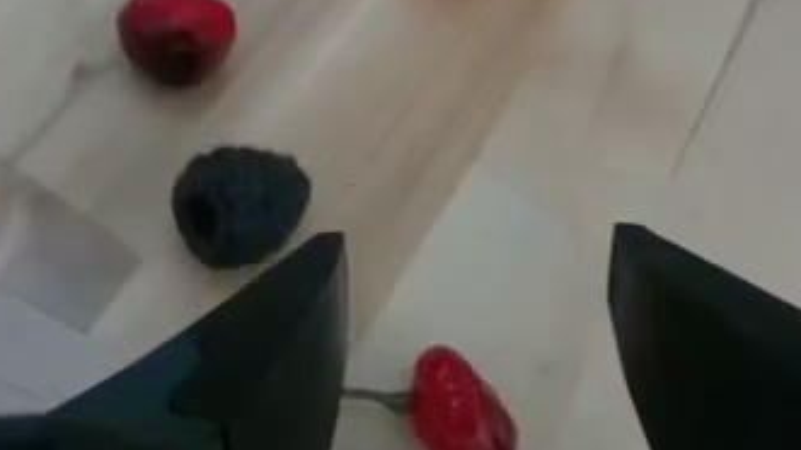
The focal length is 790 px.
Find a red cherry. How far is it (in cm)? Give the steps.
Pixel: (463, 414)
Edge pixels: (419, 438), (471, 366)
Span in pixels = √((471 − 419)² + (438 − 366)²) = 89 px
True span ≈ 1.7 cm
Depth = focal length × true span ÷ span in pixels = 790 × 1.7 ÷ 89 = 15.1 cm
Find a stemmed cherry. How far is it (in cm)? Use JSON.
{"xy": [177, 35], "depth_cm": 15.6}
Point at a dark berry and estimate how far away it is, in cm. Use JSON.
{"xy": [240, 206], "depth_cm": 14.3}
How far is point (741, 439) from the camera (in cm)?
7.2
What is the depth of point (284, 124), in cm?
17.0
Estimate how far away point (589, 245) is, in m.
0.179
